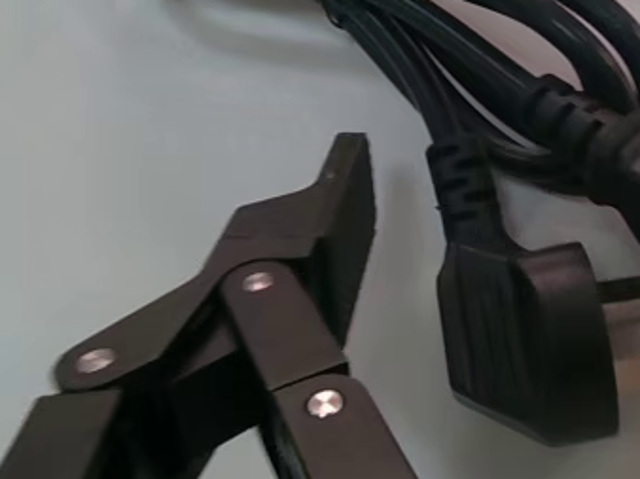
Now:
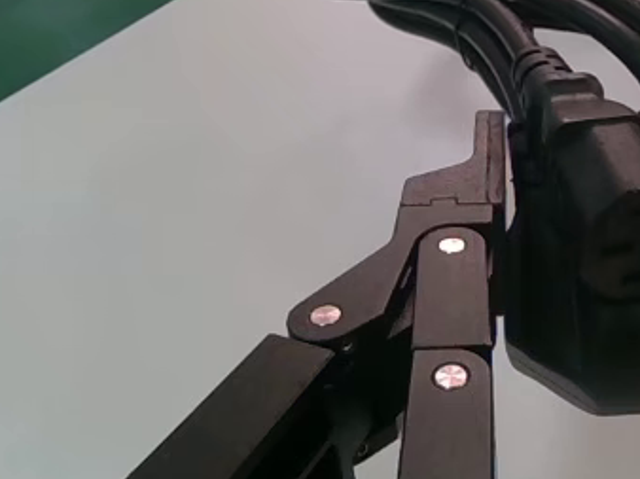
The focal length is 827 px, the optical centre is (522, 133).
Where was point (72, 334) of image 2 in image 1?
out of view
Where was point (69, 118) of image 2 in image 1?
out of view
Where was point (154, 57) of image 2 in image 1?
out of view
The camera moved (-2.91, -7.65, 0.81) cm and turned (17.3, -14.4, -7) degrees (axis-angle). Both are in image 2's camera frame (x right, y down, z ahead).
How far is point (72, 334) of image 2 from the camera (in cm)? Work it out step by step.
Same point in image 1: out of view, so can't triangulate
Estimated depth ≈ 31.2 cm
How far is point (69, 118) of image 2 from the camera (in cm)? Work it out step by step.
Same point in image 1: out of view, so can't triangulate
Estimated depth ≈ 40.5 cm
